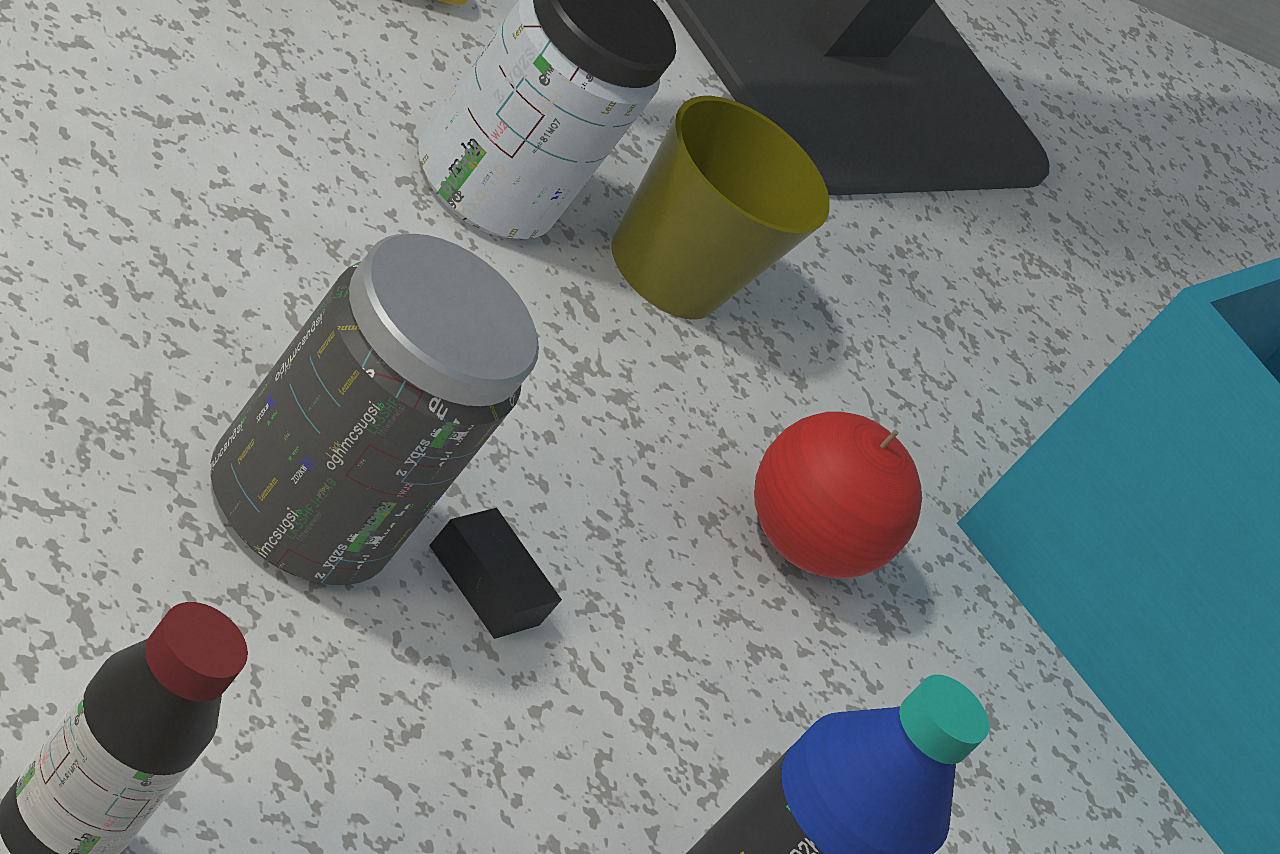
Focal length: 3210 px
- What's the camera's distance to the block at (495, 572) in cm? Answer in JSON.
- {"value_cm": 127.6}
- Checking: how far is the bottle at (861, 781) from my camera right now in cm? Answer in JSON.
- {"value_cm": 114.5}
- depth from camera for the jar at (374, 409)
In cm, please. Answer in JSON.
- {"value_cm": 117.4}
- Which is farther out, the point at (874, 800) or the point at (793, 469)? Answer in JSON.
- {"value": "point at (793, 469)"}
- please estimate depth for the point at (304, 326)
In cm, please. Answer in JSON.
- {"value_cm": 120.6}
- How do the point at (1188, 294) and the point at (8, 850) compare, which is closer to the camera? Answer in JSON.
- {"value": "point at (8, 850)"}
